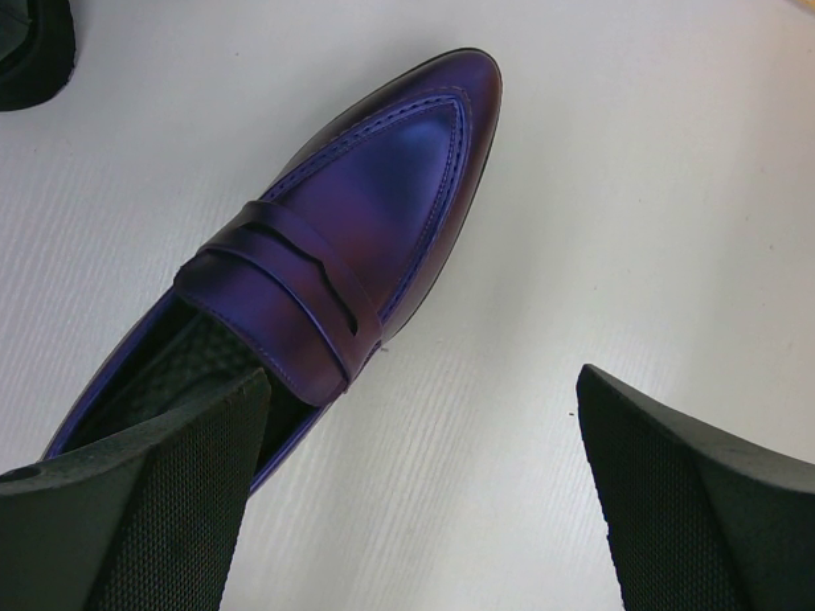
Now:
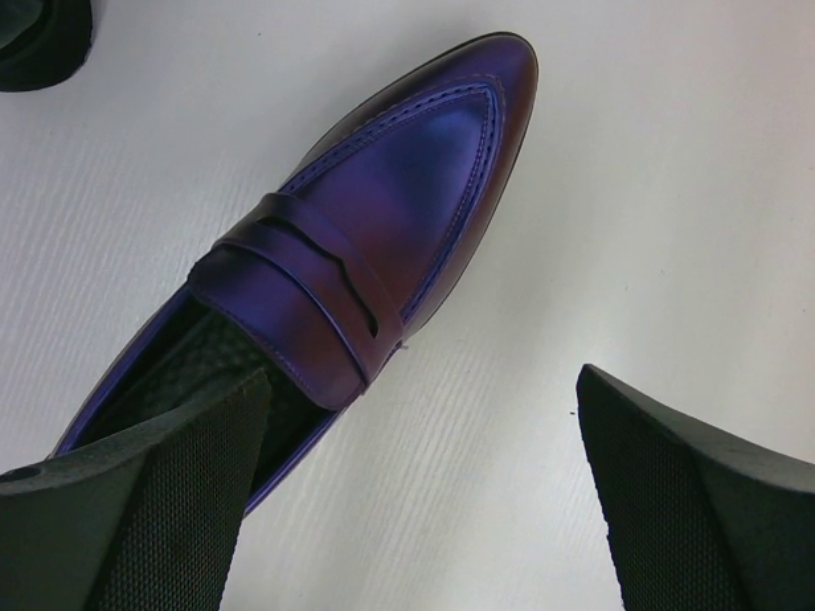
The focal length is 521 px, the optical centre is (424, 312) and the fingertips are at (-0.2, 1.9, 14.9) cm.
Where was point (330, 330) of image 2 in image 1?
[312, 328]
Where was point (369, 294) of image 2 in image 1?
[349, 294]
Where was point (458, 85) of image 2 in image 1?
[427, 97]
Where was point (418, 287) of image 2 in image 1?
[395, 288]
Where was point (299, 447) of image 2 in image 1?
[284, 444]
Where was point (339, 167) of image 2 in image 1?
[316, 175]
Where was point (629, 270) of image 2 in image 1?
[598, 271]
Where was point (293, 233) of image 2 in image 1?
[274, 237]
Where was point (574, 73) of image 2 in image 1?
[537, 85]
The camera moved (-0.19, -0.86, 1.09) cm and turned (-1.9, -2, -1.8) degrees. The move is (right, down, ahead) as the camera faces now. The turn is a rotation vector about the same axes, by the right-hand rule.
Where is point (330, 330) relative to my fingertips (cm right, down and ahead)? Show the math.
Same point in image 1: (312, 328)
Lens distortion: small
Without the rotation = (312, 328) rotated by (1.9, 2, 1.8) degrees = (331, 307)
Parallax in y = 307 - 330 = -23 px
Pixels from centre = 307 - 312 = -5 px
Depth = (focal length · move down - pixels from centre · move ahead) / parallax = (521 · (-0.86) - (-5) · 1.09) / (-23) = (-448.06 - (-5.45)) / (-23) = -442.61 / (-23) = 19.2 cm
Right of the camera = (x - centre x) · depth / focal length = (330 - 424) · 19.2 / 521 = -3.5 cm
Down from the camera = (y - centre y) · depth / focal length = (330 - 312) · 19.2 / 521 = 0.7 cm
Offset = (right, down, depth) - fingertips = (-3.5, 0.7, 19.2) - (-0.2, 1.9, 14.9) = (-3.3, -1.2, 4.3) cm
Between the fingers? no
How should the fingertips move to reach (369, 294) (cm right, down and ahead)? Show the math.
Same point in image 1: (349, 294)
Lens distortion: small
Without the rotation = (349, 294) rotated by (1.9, 2, 1.8) degrees = (368, 275)
Parallax in y = 275 - 294 = -19 px
Pixels from centre = 275 - 312 = -37 px
Depth = (focal length · move down - pixels from centre · move ahead) / parallax = (521 · (-0.86) - (-37) · 1.09) / (-19) = (-448.06 - (-40.33)) / (-19) = -407.73 / (-19) = 21.5 cm
Right of the camera = (x - centre x) · depth / focal length = (369 - 424) · 21.5 / 521 = -2.3 cm
Down from the camera = (y - centre y) · depth / focal length = (294 - 312) · 21.5 / 521 = -0.7 cm
Offset = (right, down, depth) - fingertips = (-2.3, -0.7, 21.5) - (-0.2, 1.9, 14.9) = (-2.1, -2.6, 6.6) cm
Between the fingers? no
